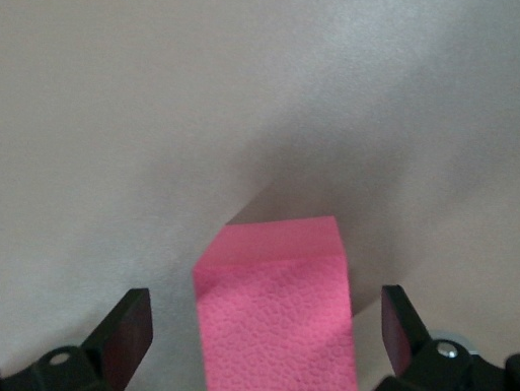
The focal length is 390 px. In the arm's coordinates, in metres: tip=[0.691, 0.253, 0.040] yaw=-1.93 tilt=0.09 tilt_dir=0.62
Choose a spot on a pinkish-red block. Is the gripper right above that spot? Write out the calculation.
Pinkish-red block: pixel (276, 310)
Spot straight below the gripper: (267, 291)
Offset right in the image ≈ 0.005 m
Offset up in the image ≈ 0.000 m
Image right, in the arm's axes = (cos(yaw), sin(yaw)) = (cos(-1.93), sin(-1.93)) = (-0.352, -0.936)
Image up, in the arm's axes = (-sin(yaw), cos(yaw)) = (0.936, -0.352)
Move = offset right * image right + offset up * image up = 0.005 * (-0.352, -0.936) + 0.000 * (0.936, -0.352) = (-0.002, -0.005) m
New position = tip + move = (0.691, 0.253) + (-0.002, -0.005) = (0.689, 0.248) m
Length of the move = sqrt((-0.002)^2 + (-0.005)^2) = 0.005 m
Lined up (within 0.02 m)? 0.005 < 0.02, so yes
